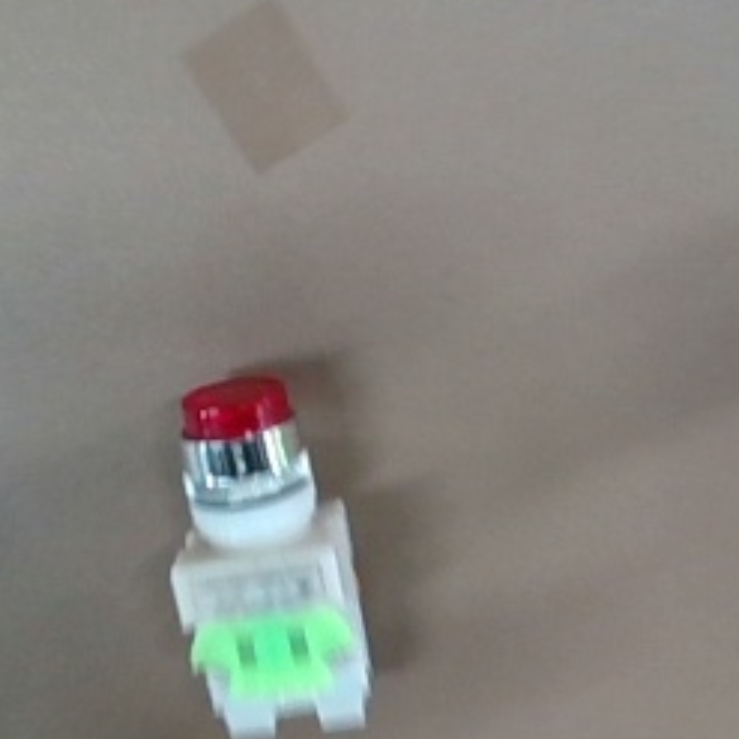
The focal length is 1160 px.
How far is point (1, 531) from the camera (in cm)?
27.9
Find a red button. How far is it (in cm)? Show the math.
Pixel: (237, 405)
Endpoints: (184, 408), (291, 408)
Apparent span = 291 - 184 = 107 px
Physical span ≈ 2.3 cm
Distance from the camera = focal length · physical span / apparent span = 1160 · 2.3 / 107 = 24.9 cm
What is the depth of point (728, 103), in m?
0.251
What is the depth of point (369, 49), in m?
0.246
